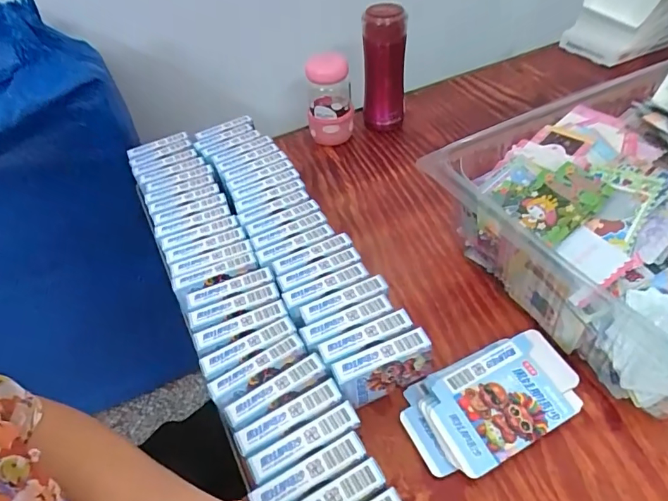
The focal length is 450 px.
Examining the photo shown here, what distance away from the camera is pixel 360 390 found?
0.407 meters

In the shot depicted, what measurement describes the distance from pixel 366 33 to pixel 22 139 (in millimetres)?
575

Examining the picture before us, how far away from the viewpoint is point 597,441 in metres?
0.395

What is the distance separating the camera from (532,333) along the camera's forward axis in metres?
0.457

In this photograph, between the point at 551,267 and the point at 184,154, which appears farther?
the point at 184,154

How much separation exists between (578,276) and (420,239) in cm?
22.7

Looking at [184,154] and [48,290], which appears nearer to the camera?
[184,154]

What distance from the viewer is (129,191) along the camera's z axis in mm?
778

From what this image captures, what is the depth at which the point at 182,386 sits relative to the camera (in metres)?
1.167

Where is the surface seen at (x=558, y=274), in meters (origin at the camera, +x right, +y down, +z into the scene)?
(0.198, 0.021, 0.396)

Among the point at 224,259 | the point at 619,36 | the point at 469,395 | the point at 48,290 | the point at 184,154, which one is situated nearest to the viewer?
the point at 469,395

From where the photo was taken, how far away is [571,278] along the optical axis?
38.7 cm

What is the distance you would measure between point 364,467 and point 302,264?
0.219m

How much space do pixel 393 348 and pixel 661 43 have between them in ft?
3.130

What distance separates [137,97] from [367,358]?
37.50 inches

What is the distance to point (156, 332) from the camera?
92.0cm

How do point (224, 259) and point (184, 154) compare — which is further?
point (184, 154)

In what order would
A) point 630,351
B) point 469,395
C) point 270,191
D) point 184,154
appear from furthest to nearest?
1. point 184,154
2. point 270,191
3. point 469,395
4. point 630,351

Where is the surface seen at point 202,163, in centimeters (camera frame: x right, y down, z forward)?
(-18.6, -12.3, 63.7)

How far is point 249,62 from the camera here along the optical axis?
0.730m

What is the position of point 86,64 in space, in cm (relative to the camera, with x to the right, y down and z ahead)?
(-36.8, -27.6, 66.8)

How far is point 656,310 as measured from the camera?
39.6 cm

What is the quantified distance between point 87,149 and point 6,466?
61.8cm
